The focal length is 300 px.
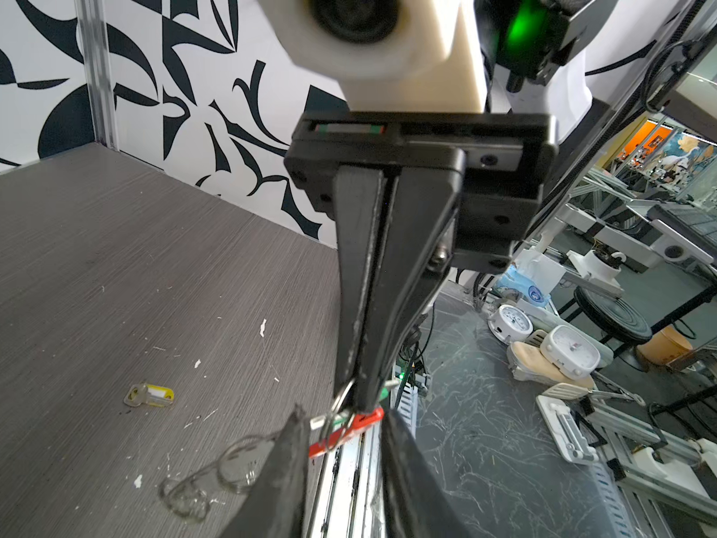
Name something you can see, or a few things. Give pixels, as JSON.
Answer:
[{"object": "keyring", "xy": [337, 417]}]

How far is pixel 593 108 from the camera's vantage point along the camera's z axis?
1.829 feet

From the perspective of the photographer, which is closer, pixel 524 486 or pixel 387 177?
pixel 387 177

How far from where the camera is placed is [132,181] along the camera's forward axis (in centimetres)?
63.5

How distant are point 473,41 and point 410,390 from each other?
0.51m

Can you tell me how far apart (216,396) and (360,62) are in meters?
0.44

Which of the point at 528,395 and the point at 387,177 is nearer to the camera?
the point at 387,177

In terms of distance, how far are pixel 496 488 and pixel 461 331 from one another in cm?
28.5

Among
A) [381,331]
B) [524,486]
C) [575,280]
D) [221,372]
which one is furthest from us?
[575,280]

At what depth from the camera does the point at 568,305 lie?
1666 millimetres

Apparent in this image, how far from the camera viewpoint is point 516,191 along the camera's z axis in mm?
115

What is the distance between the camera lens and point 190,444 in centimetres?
35.7

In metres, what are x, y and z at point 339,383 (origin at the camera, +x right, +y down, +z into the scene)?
(-0.007, 0.036, 0.102)

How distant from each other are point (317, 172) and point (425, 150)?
43mm

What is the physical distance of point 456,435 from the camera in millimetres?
500

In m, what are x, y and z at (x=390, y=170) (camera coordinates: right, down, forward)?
(0.011, -0.033, 0.108)

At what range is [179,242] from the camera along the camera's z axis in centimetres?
56.4

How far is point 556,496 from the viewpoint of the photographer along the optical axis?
0.49 metres
